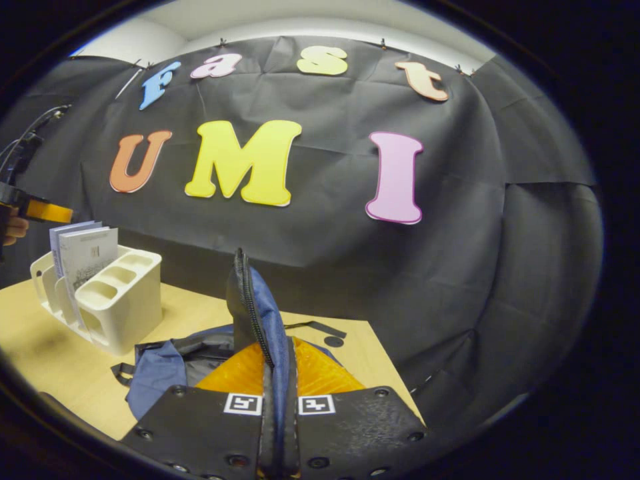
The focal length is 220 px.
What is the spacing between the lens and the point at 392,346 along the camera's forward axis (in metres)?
0.657

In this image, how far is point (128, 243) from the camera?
0.594 meters

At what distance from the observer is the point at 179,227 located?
0.601 m

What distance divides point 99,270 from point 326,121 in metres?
0.771

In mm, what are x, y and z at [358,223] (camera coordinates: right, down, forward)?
(107, -55, 598)

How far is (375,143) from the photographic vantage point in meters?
0.575

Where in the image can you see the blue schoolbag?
[262,319]

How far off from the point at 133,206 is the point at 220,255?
0.437 m

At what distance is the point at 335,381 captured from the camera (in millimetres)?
83

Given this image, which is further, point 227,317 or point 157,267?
point 227,317

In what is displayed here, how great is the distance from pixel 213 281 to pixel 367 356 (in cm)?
52.7

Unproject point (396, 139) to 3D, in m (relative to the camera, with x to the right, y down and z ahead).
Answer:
(0.240, -0.338, 0.564)

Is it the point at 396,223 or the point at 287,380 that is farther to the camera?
the point at 396,223

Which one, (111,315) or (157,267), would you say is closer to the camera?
(111,315)

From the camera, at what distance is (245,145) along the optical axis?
592 mm

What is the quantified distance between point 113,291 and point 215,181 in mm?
467

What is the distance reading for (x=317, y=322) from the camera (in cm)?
63.3

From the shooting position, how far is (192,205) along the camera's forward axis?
0.601 m
